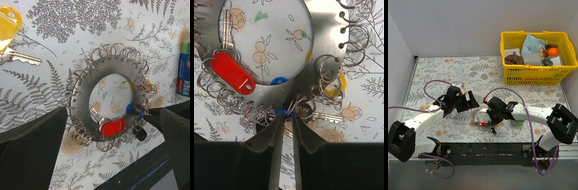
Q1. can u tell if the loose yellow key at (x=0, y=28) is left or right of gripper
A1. From what I can see, left.

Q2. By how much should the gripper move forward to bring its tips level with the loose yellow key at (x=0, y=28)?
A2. About 5.6 cm.

